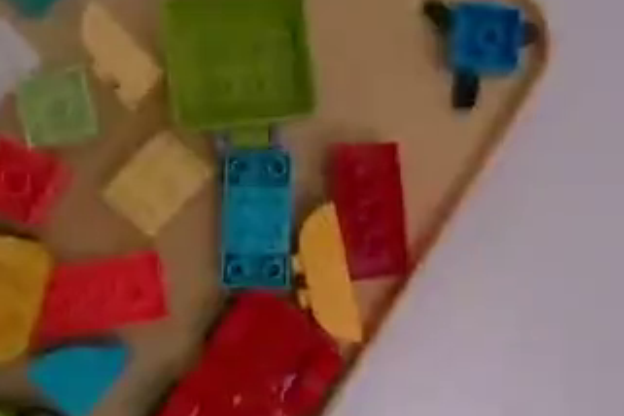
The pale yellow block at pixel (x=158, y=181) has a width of 4.4 centimeters.
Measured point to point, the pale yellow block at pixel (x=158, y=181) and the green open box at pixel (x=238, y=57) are 6.9 centimeters apart.
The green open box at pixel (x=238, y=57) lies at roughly 35.0 centimeters from the camera.
